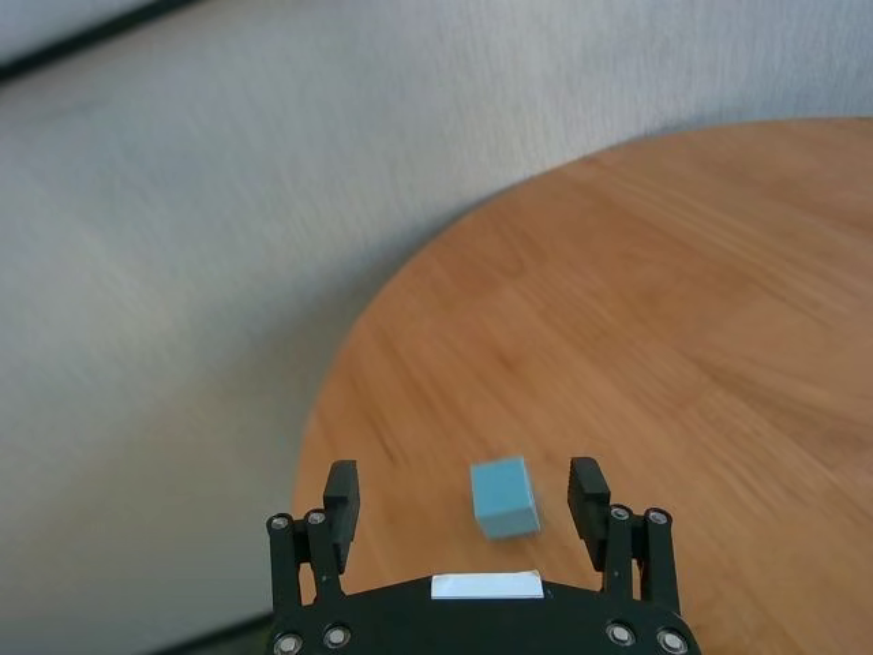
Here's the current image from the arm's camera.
To fit around the blue block located at (505, 508), the fingers should spread three centimetres.
